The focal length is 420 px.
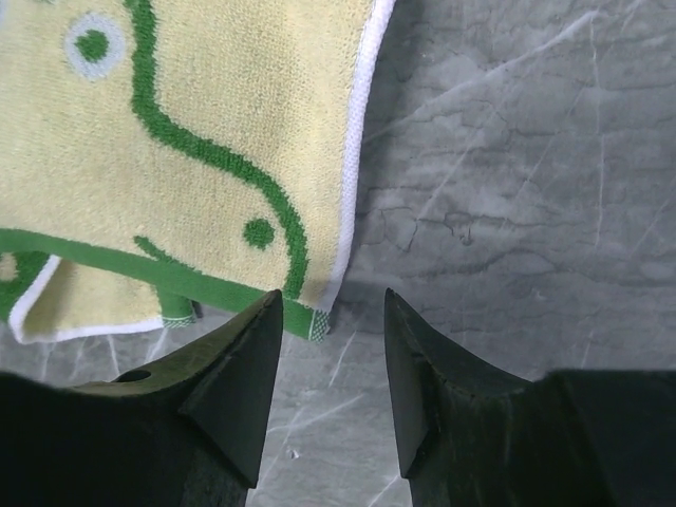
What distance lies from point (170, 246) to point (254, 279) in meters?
0.033

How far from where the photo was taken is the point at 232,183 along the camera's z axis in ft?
0.479

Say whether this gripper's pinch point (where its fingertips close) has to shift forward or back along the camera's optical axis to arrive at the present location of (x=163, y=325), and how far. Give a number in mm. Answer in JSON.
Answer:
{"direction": "forward", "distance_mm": 36}

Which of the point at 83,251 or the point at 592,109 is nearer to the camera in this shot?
the point at 592,109

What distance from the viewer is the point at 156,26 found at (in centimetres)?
12.7

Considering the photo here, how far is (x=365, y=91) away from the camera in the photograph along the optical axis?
4.67 inches

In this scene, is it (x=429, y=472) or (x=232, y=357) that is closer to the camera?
(x=429, y=472)

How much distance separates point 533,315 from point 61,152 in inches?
6.90

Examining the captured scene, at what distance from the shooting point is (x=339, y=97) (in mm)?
124

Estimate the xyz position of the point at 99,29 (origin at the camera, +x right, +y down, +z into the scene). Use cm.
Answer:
(-7.8, -7.0, 13.0)

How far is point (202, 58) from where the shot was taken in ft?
0.423

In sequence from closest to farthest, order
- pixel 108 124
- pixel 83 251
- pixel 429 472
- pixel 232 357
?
pixel 429 472 → pixel 232 357 → pixel 108 124 → pixel 83 251

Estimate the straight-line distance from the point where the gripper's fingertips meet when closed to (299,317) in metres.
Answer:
0.020

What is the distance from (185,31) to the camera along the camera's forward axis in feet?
0.418

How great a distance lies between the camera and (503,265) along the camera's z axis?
0.144 meters

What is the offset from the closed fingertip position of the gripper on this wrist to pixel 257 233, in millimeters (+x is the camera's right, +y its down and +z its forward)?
(-28, -25, 6)

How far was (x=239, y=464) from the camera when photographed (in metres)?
0.091

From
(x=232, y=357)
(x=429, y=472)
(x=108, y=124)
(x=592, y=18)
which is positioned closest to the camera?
(x=429, y=472)

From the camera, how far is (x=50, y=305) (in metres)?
0.195

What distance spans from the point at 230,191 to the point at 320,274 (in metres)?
0.044

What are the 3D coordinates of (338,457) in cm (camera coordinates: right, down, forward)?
(-0.4, 9.7, 19.4)

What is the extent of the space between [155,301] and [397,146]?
0.406 ft

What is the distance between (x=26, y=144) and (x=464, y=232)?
0.155 m

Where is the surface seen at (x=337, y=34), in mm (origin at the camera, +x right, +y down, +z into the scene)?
(-2, -60, 115)

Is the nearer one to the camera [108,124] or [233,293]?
[108,124]

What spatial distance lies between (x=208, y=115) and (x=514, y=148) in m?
0.099

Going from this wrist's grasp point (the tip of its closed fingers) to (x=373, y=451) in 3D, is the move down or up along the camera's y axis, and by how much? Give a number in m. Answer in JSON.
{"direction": "down", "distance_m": 0.072}
